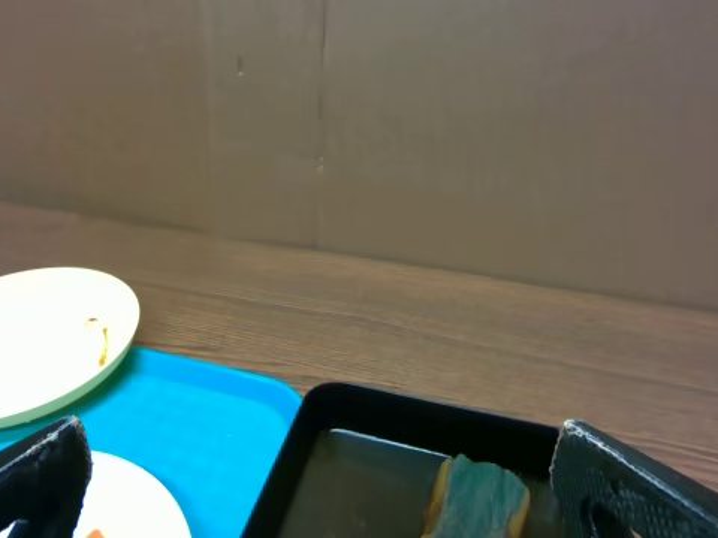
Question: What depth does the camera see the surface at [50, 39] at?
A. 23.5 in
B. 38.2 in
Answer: A

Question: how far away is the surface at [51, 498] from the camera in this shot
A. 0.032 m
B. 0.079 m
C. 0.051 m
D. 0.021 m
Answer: B

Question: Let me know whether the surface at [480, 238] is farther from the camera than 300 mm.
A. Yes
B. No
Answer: A

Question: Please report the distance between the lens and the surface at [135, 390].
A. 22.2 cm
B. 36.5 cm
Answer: B

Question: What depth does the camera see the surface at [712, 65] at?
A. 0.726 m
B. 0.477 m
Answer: B

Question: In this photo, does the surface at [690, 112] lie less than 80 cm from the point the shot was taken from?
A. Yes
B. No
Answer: A

